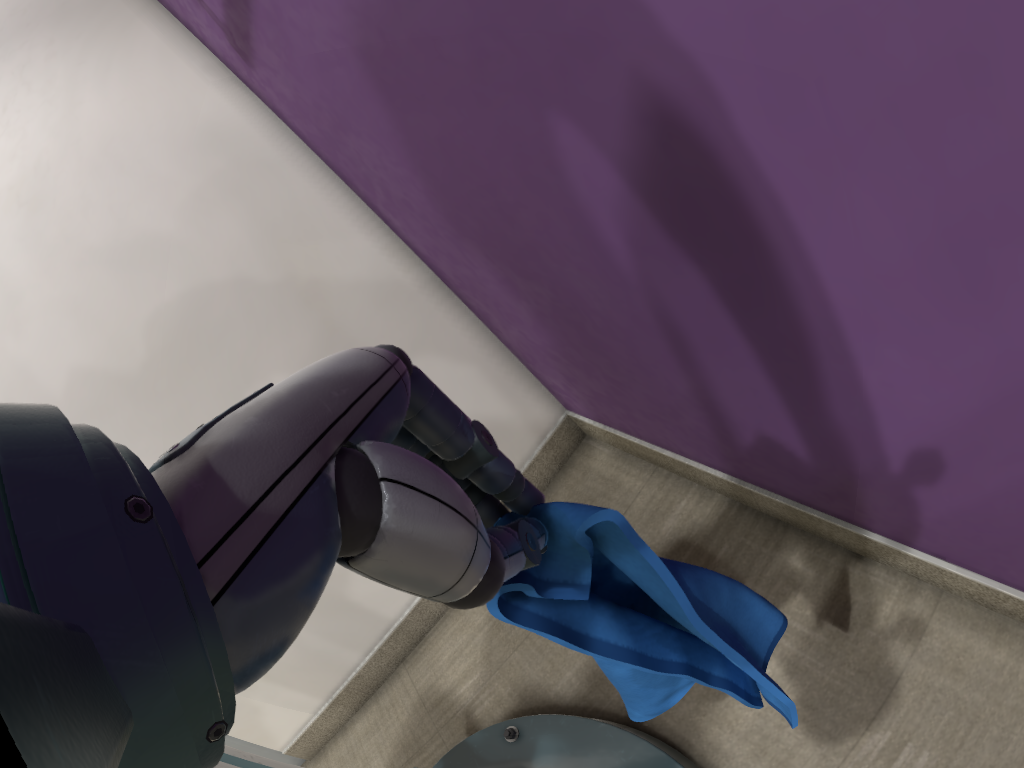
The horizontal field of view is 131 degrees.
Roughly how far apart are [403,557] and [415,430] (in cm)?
6.2

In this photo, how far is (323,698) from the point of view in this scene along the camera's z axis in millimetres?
711

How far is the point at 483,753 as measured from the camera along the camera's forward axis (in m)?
0.496

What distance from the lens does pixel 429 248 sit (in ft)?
1.954

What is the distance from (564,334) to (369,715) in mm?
857

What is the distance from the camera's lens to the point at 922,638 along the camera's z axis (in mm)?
285

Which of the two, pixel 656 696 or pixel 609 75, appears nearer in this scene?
pixel 609 75

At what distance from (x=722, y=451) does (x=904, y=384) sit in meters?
0.306

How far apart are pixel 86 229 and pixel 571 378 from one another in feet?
2.526

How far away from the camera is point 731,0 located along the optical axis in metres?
0.110

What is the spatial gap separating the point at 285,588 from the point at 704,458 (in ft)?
1.911

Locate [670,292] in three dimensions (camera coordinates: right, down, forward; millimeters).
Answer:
(118, -68, 314)

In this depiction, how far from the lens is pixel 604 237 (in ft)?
1.028

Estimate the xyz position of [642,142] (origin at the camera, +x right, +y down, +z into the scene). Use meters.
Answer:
(0.071, -0.130, 0.210)

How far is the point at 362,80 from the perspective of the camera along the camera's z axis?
0.316 metres

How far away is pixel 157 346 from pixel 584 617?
0.638m

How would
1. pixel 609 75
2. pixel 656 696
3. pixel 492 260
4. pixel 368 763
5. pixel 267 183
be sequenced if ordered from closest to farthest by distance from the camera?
1. pixel 609 75
2. pixel 656 696
3. pixel 492 260
4. pixel 267 183
5. pixel 368 763

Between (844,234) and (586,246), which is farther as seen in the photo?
(586,246)

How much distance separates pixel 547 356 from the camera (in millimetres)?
657

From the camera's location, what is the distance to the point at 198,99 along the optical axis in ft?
1.446

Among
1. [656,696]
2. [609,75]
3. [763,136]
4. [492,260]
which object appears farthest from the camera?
[492,260]

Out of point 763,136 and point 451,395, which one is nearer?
point 763,136

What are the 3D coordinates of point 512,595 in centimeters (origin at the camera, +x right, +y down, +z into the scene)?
(0.0, 8.6, 16.8)
